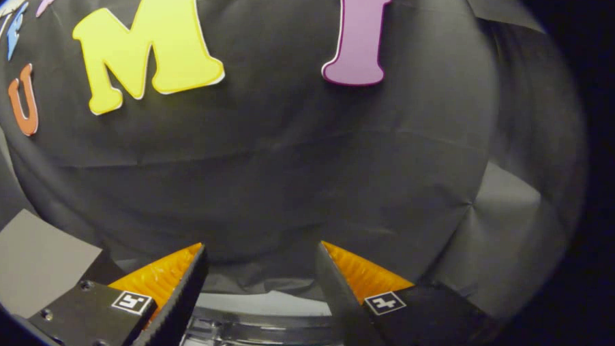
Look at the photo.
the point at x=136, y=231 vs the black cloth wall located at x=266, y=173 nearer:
black cloth wall located at x=266, y=173
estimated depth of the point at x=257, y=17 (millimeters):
276
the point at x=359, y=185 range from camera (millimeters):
523
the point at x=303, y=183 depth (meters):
0.51
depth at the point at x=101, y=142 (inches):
14
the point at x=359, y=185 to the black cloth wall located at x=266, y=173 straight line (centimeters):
22
